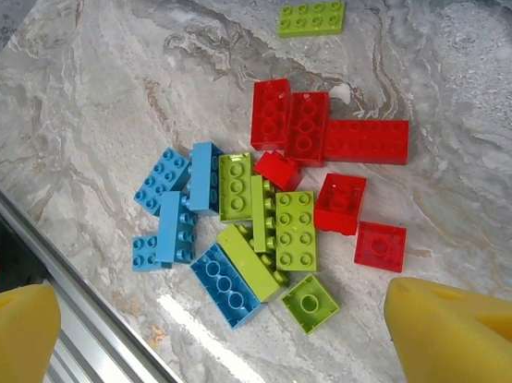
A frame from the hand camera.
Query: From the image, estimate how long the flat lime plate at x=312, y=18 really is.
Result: 6.3 centimeters
